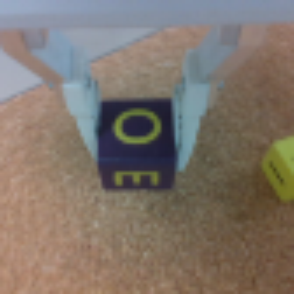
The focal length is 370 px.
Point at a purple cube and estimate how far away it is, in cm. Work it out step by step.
Position in the image: (138, 148)
Endpoints: (99, 143), (173, 143)
Size in pixels = 173 - 99 = 74 px
Physical size: about 3.3 cm
Depth = focal length * physical size / size in pixels = 370 * 3.3 / 74 = 16.5 cm
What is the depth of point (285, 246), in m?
0.261
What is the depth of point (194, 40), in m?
0.349
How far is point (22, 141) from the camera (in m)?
0.291
